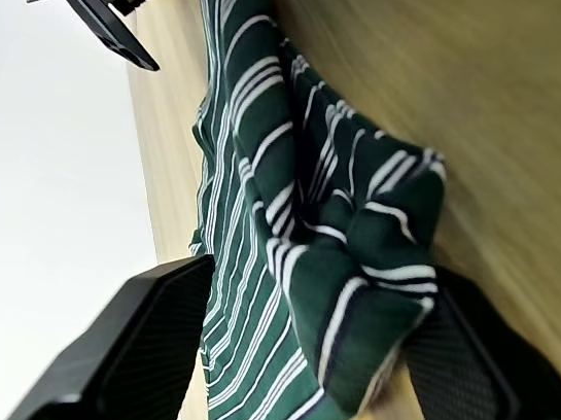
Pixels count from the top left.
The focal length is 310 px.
What is the direct line distance between the spot at pixel (x=292, y=60) and the spot at pixel (x=271, y=199), in metres? Leave out the unit. 0.065
When you look at this picture and think about how far things are from the camera, which would you say is nearer, the spot at pixel (x=129, y=304) or the spot at pixel (x=422, y=117)? spot at pixel (x=129, y=304)
From the camera's point of view, which is nearer: the spot at pixel (x=544, y=234) or the spot at pixel (x=364, y=16)? spot at pixel (x=544, y=234)
ok so the spot at pixel (x=292, y=60) and the spot at pixel (x=559, y=42), which one is further away from the camera in this shot spot at pixel (x=292, y=60)
